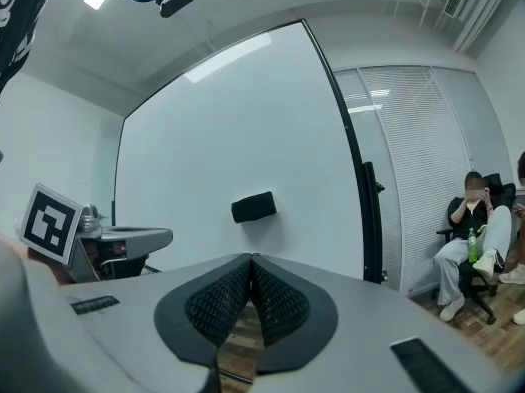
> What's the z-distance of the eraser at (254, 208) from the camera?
Depth: 33.2 centimeters.
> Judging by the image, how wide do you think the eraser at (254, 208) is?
Around 5.6 centimeters, I'd say.
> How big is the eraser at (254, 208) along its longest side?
10.2 centimeters end to end.
